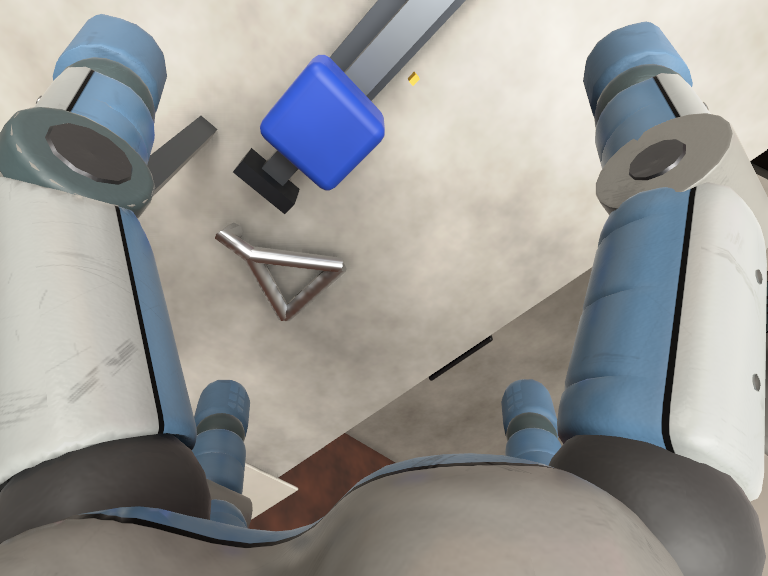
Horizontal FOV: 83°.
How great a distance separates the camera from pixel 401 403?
1.789 meters

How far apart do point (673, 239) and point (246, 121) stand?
0.365 metres

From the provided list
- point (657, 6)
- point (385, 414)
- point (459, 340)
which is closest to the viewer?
point (657, 6)

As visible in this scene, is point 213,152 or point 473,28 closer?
point 473,28

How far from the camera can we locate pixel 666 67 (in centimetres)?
9.6

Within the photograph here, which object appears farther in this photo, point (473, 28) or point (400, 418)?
point (400, 418)

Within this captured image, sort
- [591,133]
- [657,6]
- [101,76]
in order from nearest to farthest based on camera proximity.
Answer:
[101,76] < [657,6] < [591,133]

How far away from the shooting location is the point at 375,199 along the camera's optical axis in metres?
0.407

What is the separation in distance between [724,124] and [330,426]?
584 millimetres

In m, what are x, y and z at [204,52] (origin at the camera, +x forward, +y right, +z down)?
(0.335, -0.137, -0.180)

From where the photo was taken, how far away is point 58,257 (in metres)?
0.057

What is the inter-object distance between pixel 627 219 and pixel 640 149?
1.8 cm

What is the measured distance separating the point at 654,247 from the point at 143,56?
0.114m

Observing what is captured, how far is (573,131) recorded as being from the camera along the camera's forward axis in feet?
1.233

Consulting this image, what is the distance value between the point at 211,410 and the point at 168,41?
29.9cm

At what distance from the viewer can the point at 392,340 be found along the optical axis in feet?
1.668

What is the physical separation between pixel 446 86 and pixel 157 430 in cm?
35.9

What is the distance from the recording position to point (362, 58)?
11.40 inches

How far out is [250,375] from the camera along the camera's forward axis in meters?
0.535

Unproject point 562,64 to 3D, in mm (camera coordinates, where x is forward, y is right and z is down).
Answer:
(346, 141, -177)

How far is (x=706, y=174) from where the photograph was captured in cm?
6.4

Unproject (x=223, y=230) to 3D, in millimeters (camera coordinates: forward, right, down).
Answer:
(395, -145, -52)
